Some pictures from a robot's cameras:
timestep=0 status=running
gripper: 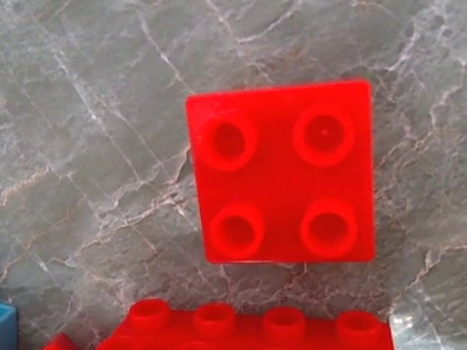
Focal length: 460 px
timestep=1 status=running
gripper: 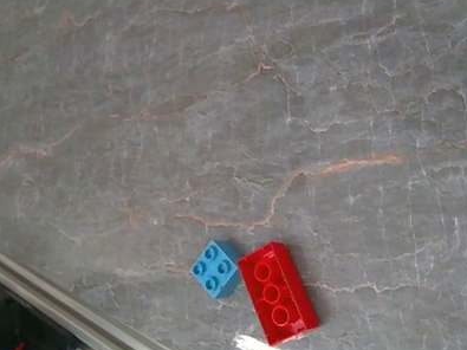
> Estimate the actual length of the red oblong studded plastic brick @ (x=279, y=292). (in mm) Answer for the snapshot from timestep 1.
63
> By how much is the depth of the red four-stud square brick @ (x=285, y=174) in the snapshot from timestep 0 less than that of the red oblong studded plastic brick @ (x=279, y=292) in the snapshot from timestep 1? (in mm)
230
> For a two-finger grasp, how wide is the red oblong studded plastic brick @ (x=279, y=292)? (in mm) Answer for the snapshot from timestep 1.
37
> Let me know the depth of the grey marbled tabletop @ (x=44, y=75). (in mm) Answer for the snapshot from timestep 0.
104
